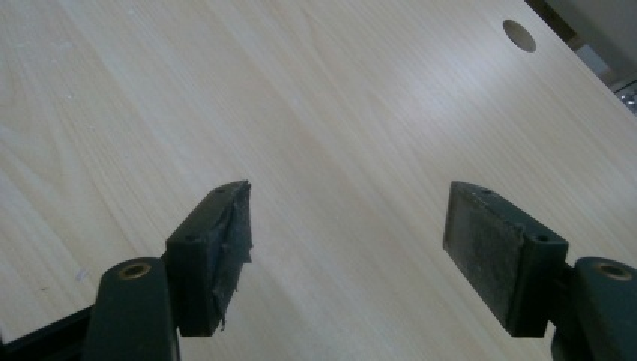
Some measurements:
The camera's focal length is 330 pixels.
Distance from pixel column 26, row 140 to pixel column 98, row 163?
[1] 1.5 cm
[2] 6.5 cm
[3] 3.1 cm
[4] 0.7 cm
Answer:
[3]
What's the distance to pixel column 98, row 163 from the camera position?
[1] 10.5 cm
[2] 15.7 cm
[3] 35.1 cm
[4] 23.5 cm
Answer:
[2]
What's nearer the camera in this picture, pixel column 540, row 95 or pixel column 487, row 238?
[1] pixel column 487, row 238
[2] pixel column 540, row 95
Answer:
[1]
